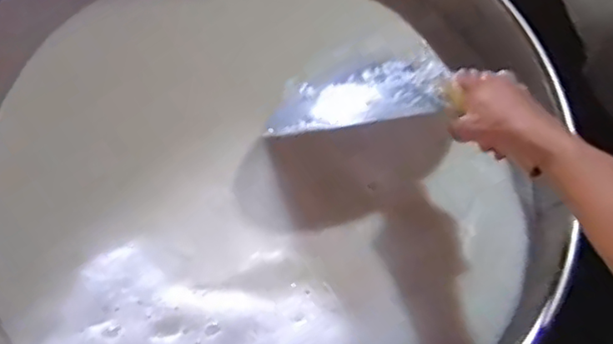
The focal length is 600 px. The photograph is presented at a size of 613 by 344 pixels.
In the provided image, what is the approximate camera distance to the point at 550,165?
0.580 metres

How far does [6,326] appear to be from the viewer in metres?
0.719

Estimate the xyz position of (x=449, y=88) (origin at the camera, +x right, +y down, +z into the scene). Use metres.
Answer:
(0.157, -0.094, 0.696)

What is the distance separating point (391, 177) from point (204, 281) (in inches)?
11.11

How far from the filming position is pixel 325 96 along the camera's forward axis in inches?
28.78

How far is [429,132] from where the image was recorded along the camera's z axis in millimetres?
845

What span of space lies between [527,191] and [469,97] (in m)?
0.203

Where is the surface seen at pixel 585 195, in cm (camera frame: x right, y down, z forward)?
(23.4, 2.0, 54.4)

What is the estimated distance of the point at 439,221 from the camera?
792 mm

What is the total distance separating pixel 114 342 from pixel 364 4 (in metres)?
0.620

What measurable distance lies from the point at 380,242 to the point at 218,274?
0.211 m

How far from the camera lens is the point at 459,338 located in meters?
0.729

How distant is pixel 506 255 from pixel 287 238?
273 mm

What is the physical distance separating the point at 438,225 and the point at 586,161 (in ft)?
0.849

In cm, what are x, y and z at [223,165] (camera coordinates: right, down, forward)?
(-12.5, -1.0, 87.4)

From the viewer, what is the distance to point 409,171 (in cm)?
82.3

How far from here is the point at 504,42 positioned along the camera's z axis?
0.839 m

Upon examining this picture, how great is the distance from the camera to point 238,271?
77.7cm
